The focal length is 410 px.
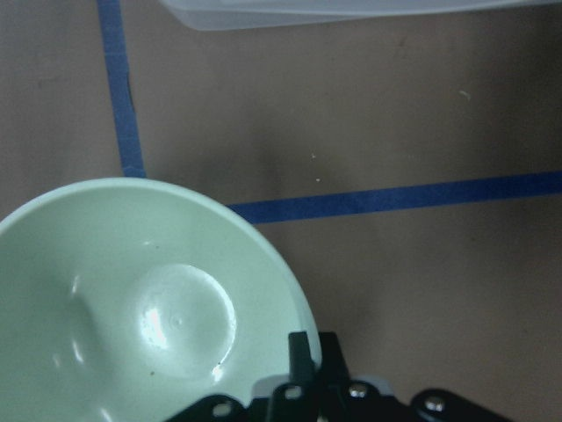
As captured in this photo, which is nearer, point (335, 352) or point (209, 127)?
point (335, 352)

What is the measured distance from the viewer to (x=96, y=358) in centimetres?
17.3

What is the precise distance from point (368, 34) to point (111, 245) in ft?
0.46

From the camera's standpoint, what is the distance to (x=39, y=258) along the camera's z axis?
0.15 metres

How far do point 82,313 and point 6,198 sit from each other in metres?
0.07

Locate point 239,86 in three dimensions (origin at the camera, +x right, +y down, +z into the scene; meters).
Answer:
(-0.021, -0.054, 0.180)

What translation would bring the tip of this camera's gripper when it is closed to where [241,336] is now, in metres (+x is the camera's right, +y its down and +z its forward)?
(-0.031, -0.003, 0.021)

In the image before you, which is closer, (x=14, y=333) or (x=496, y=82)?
(x=14, y=333)

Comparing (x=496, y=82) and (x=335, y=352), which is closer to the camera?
(x=335, y=352)

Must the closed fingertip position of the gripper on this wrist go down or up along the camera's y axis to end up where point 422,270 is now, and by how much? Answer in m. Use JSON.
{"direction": "up", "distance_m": 0.032}

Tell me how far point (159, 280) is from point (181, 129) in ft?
0.22

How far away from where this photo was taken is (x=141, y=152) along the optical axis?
0.18 metres

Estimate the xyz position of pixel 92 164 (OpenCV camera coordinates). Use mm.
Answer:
(-89, -20, 187)

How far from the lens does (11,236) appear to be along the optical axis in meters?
0.13

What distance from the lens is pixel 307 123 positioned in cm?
18.1

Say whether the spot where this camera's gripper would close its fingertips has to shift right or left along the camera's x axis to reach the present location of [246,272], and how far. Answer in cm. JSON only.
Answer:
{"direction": "left", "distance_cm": 2.8}

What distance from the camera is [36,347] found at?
155 mm

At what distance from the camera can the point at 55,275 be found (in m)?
0.16

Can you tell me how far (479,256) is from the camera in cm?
18.5

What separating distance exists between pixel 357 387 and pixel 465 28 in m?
0.15

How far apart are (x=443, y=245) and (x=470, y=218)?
17 millimetres

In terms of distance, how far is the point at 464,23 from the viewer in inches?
6.84

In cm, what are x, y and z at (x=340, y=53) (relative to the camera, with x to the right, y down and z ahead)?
(2.4, -6.8, 17.7)

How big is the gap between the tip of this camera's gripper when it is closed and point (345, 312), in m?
0.04

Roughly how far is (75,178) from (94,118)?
2.9cm
